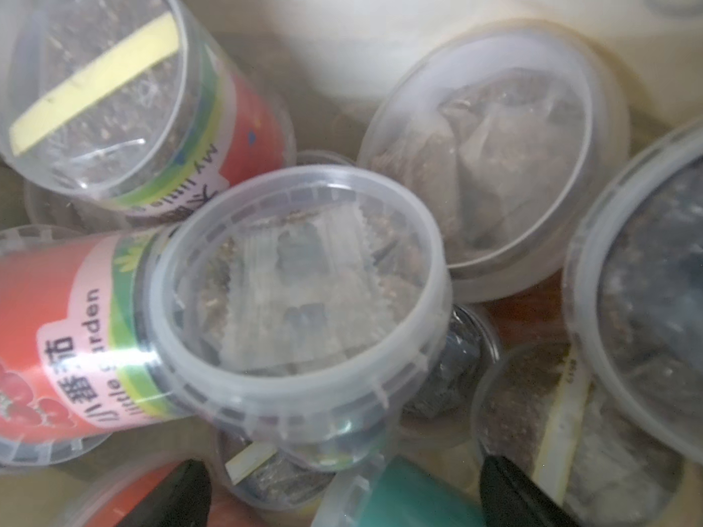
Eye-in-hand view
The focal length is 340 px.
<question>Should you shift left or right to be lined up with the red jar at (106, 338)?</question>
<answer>left</answer>
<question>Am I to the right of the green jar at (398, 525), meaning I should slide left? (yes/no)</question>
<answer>no</answer>
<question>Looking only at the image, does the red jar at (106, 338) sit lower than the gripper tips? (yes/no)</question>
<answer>no</answer>
